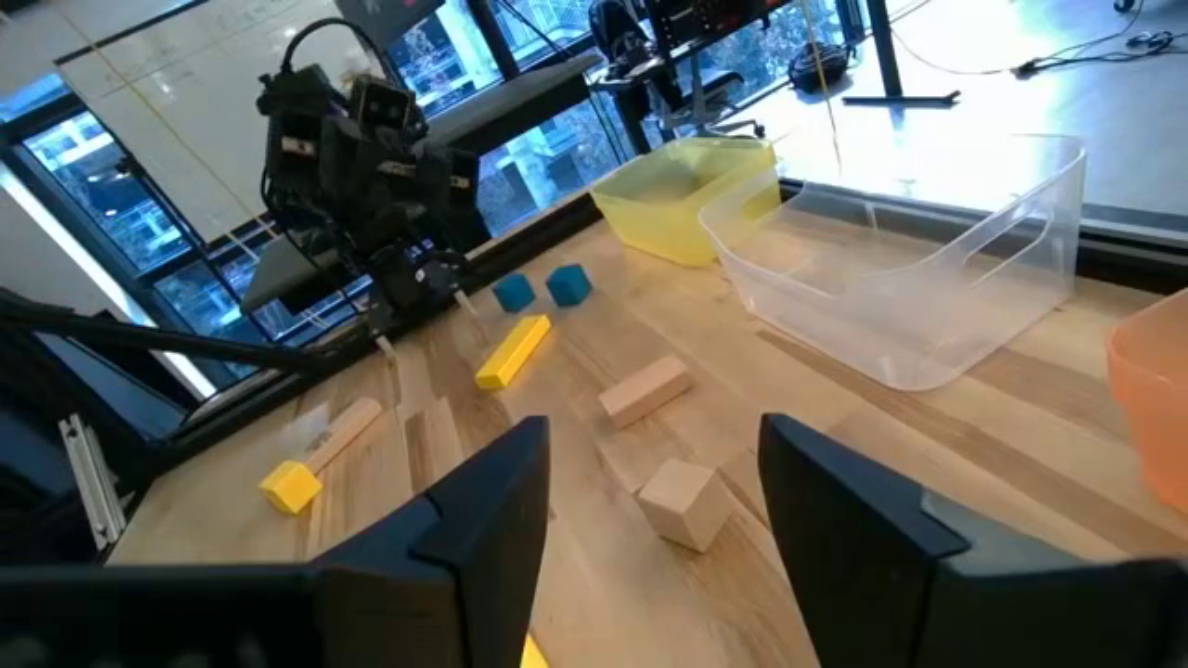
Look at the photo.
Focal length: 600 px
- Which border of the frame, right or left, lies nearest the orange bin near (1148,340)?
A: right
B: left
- A
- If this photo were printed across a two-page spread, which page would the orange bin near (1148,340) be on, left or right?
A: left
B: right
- B
